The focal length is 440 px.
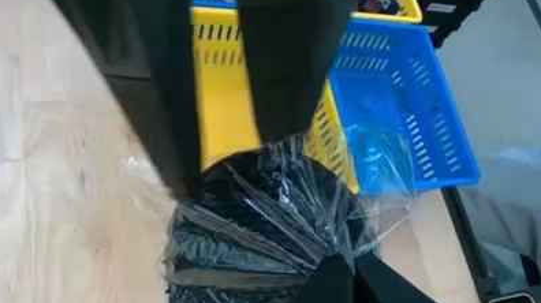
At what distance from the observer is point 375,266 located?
9.1 cm

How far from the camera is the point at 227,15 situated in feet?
1.097

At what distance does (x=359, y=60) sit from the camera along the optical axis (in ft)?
1.354

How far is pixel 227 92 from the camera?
37.0cm

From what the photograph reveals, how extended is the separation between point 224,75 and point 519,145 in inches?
62.66

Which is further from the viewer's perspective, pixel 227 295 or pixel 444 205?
pixel 444 205

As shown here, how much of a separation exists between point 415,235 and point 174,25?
31.6cm

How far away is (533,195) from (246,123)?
23.71 inches

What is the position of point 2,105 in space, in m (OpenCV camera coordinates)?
(-0.179, -0.030, 0.313)

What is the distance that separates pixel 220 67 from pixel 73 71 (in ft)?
0.358

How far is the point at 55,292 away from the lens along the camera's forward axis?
0.885 ft

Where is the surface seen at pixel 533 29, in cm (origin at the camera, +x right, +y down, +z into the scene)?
(122.0, -56.9, 199.5)

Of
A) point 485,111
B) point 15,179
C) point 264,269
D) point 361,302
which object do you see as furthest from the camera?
point 485,111

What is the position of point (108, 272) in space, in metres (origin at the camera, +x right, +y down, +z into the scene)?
(-0.102, 0.077, 0.283)

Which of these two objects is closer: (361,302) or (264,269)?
(361,302)

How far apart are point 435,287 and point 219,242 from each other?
0.279 metres

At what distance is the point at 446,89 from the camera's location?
14.47 inches

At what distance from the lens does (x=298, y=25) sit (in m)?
0.131

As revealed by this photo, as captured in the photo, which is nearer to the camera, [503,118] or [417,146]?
[417,146]

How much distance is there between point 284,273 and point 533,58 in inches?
85.66

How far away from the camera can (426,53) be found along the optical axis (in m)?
0.386

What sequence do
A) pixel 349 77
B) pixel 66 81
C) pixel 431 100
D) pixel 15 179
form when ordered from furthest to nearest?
pixel 349 77
pixel 431 100
pixel 66 81
pixel 15 179

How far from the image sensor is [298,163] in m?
0.125
